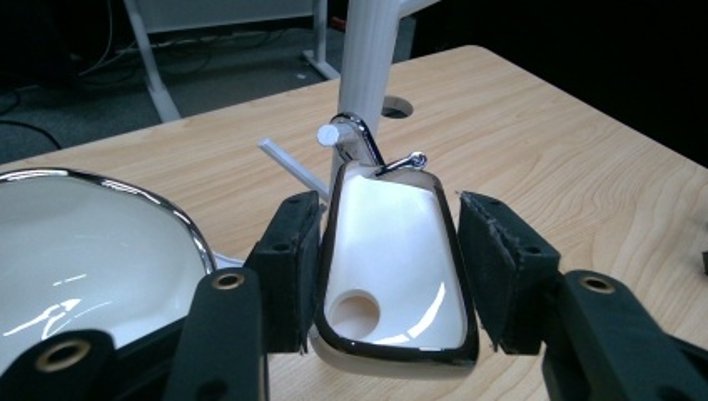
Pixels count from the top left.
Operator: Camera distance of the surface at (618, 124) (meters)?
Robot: 0.46 metres
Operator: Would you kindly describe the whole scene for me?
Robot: Two dark gripper fingers are on either side of a glossy white object with a shiny rim, which is by a white post on a table. Part of a rounded white object with a silver rim is visible at the left. Behind the table are a dark floor, some cables and white metal legs.
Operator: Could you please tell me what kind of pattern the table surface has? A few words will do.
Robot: Light wood grain
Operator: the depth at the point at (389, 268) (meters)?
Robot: 0.08 metres
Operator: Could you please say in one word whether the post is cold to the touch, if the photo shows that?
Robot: Unknown
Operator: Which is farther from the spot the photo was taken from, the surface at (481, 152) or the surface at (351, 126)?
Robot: the surface at (481, 152)
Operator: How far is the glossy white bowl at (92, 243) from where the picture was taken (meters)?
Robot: 0.19 metres
